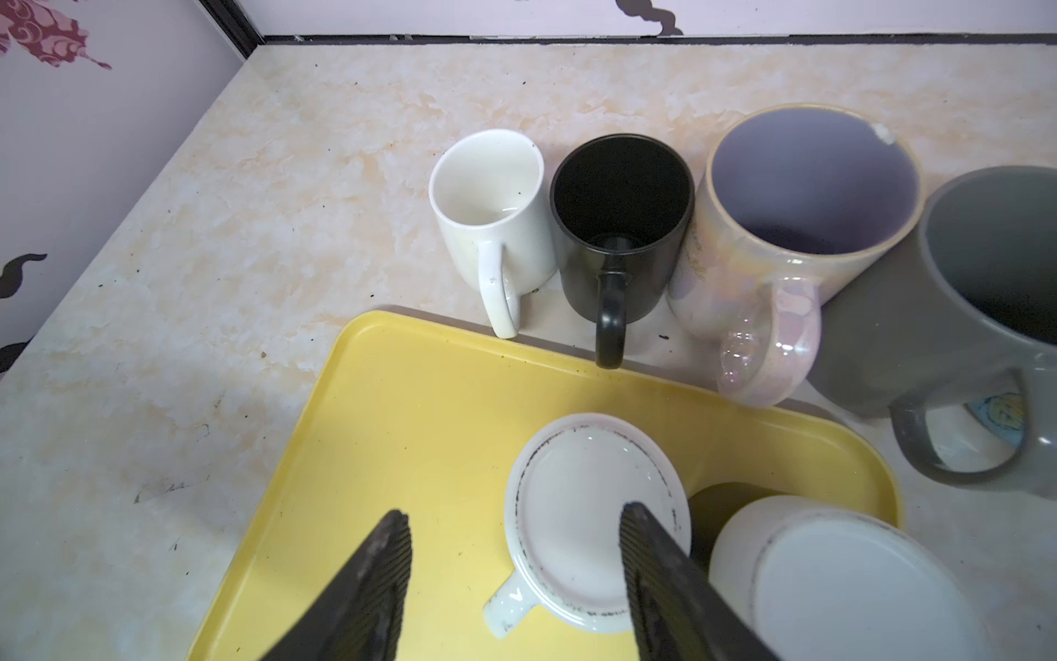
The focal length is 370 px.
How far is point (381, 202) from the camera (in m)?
0.382
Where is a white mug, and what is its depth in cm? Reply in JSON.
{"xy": [589, 464], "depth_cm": 17.0}
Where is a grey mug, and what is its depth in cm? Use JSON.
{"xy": [941, 326], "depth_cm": 14.8}
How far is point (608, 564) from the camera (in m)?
0.155
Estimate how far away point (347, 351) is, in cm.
31.4
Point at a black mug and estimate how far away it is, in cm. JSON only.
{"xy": [622, 187], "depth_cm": 25.2}
